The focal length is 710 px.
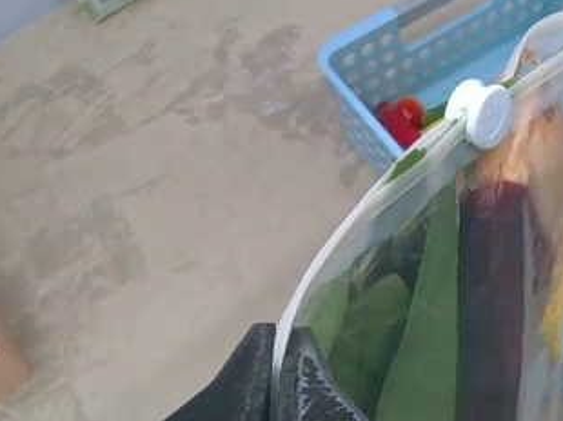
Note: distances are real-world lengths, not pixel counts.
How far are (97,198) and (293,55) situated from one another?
0.19 metres

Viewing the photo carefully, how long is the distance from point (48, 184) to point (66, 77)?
0.11 meters

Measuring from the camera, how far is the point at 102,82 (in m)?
0.59

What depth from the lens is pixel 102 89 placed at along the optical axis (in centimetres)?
59.1

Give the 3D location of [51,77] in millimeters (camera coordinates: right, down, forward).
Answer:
(-194, -113, 610)

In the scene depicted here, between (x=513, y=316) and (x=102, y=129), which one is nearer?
(x=513, y=316)

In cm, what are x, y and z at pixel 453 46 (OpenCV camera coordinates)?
(12.5, -11.9, 50.9)

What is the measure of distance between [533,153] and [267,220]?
322 millimetres

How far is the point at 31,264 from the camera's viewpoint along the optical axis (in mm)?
510

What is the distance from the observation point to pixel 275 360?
0.12 m

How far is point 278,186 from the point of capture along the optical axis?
507mm

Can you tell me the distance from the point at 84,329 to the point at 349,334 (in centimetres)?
35.7

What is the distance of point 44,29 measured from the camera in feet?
2.11

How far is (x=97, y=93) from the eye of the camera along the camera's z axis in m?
0.59

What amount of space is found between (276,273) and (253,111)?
5.63 inches

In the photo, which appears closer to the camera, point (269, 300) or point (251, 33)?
point (269, 300)

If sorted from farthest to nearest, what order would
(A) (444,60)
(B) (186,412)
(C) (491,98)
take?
(A) (444,60), (C) (491,98), (B) (186,412)

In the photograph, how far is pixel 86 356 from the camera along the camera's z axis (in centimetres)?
46.3

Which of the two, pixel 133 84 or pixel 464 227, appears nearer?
pixel 464 227

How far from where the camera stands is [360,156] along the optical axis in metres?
0.50

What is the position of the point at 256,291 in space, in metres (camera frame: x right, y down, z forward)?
(-0.016, 0.053, 0.466)

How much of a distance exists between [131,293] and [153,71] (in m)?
0.20

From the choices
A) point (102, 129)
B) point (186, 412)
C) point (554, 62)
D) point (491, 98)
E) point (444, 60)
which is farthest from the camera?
point (102, 129)
